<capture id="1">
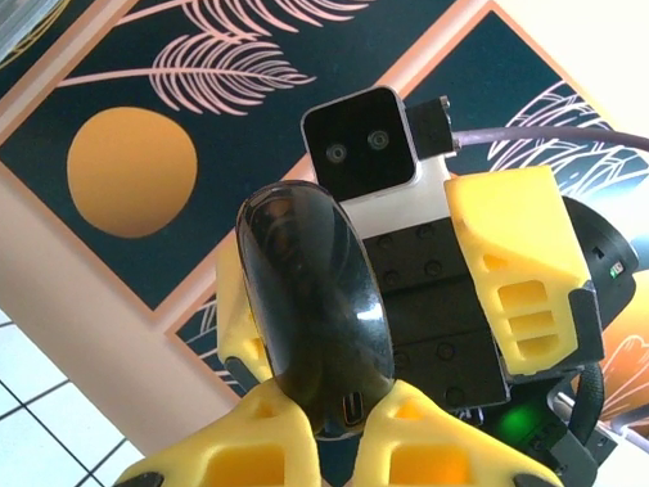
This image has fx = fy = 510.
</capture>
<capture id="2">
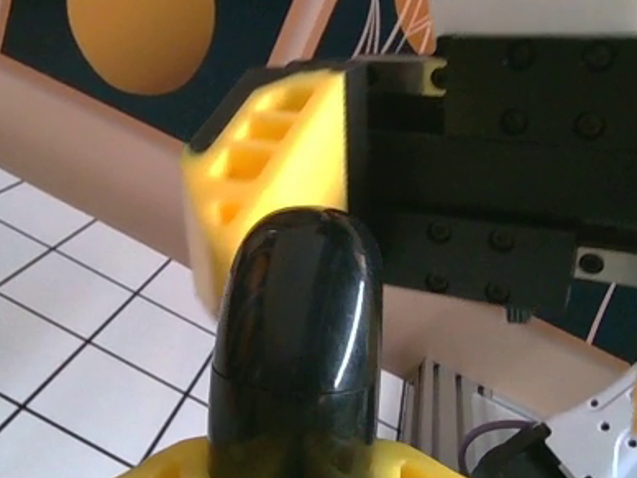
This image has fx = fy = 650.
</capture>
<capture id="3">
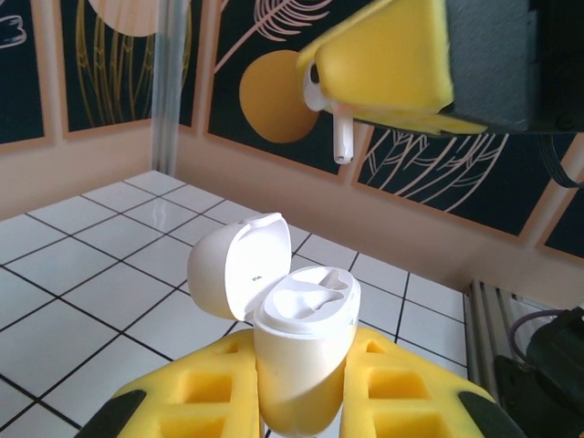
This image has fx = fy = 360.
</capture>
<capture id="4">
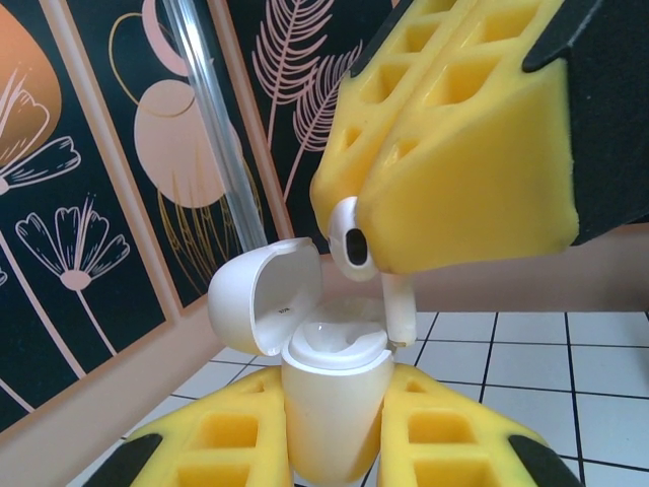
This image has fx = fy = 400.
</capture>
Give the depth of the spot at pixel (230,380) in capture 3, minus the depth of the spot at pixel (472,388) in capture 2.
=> -719mm
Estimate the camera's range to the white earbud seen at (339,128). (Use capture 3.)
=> 113mm
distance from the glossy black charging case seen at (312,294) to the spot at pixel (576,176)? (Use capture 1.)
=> 732mm
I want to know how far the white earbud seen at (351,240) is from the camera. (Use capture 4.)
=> 71mm
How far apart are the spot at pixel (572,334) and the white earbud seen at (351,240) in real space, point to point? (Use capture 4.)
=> 624mm
